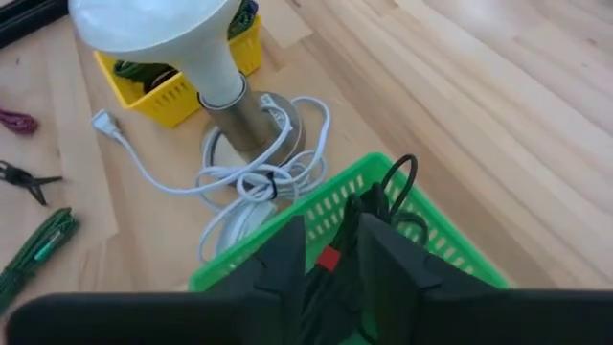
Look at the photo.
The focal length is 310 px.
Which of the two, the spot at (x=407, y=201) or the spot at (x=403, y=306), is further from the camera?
The spot at (x=407, y=201)
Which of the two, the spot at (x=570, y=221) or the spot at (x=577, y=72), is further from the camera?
The spot at (x=577, y=72)
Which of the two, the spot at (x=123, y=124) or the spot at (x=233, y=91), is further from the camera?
The spot at (x=123, y=124)
